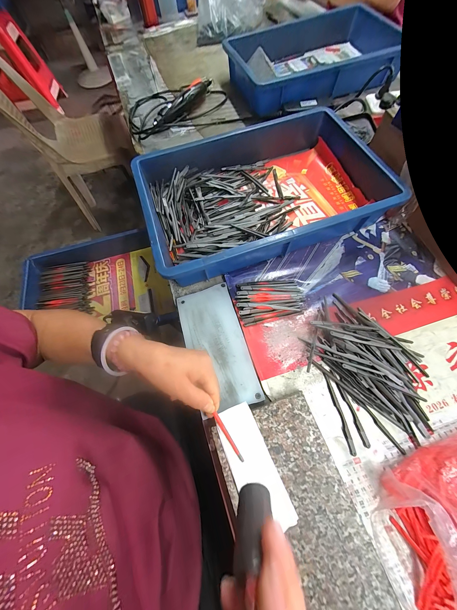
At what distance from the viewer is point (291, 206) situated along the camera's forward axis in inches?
17.00

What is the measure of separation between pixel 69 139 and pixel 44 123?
4.169 ft

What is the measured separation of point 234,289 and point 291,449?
0.244 meters

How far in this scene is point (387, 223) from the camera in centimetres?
40.8

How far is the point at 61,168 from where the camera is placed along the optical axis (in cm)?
95.1

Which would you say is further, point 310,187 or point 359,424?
point 310,187

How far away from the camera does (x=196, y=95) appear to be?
57.6 centimetres

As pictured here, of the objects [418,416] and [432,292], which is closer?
[418,416]

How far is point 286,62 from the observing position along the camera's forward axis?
63.8 centimetres

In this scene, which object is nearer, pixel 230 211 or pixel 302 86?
pixel 230 211

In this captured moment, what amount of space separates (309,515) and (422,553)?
5.04 inches

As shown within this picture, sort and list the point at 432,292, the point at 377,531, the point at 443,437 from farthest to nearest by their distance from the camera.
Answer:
the point at 432,292, the point at 443,437, the point at 377,531

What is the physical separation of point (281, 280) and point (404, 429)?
27.2 centimetres

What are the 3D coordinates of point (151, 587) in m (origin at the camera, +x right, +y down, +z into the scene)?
(-0.074, 0.270, 0.199)

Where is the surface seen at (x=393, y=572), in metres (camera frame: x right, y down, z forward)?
(0.185, 0.299, 0.233)

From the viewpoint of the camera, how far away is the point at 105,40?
78.1 centimetres

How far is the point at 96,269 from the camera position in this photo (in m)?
0.622

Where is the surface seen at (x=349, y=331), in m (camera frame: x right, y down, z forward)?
(0.186, 0.040, 0.320)

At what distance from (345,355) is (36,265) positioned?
0.781 metres

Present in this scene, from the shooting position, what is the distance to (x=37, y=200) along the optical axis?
1.527 metres

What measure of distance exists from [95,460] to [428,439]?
0.414m

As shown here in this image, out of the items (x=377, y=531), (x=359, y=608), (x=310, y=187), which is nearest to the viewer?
(x=359, y=608)

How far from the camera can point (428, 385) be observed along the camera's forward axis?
0.305 metres
